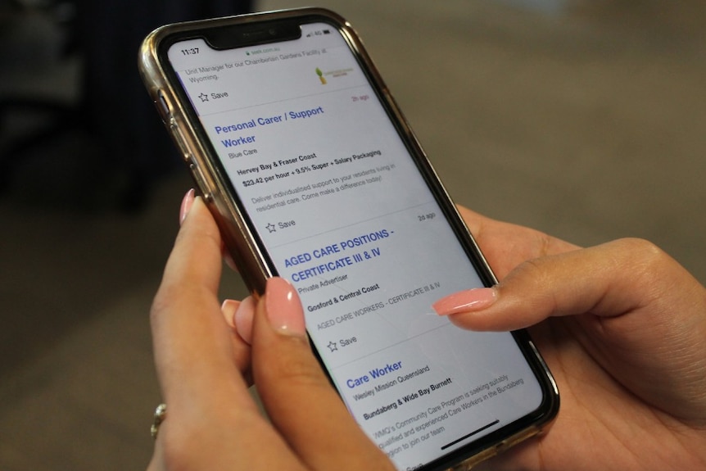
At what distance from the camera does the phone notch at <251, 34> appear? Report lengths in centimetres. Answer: 34.3cm.
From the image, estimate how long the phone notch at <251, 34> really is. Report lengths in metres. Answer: 0.034m.
